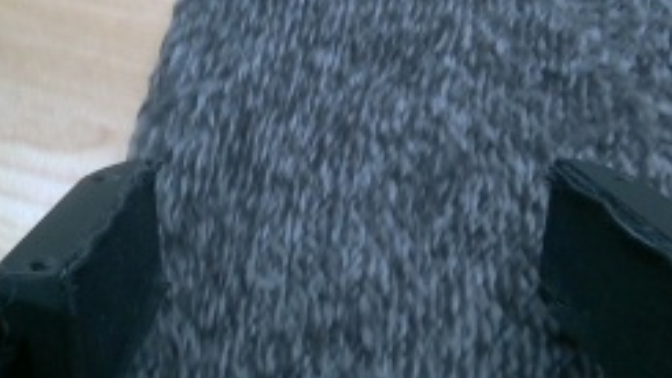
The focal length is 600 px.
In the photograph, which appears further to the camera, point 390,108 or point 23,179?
point 23,179

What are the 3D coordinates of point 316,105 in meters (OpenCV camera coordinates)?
(-0.004, -0.016, 0.110)

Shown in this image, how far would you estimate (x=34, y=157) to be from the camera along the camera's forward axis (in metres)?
0.140

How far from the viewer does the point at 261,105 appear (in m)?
0.109

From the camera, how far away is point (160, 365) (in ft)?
0.297

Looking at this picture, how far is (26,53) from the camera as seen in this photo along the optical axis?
15.6 cm

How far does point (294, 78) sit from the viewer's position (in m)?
0.113

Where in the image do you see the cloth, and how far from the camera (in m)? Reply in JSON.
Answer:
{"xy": [464, 149], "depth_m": 0.104}

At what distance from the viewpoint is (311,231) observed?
0.321 ft

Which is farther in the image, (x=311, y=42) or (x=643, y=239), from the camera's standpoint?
(x=311, y=42)

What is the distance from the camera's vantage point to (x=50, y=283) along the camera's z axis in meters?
0.064

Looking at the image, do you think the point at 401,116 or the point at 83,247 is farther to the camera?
the point at 401,116

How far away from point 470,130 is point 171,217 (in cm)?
5.4

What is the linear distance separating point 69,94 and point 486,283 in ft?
0.373

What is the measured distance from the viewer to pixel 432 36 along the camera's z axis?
0.120 m

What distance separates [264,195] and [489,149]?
1.55 inches

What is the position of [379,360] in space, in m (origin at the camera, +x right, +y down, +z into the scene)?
(0.006, 0.026, 0.091)
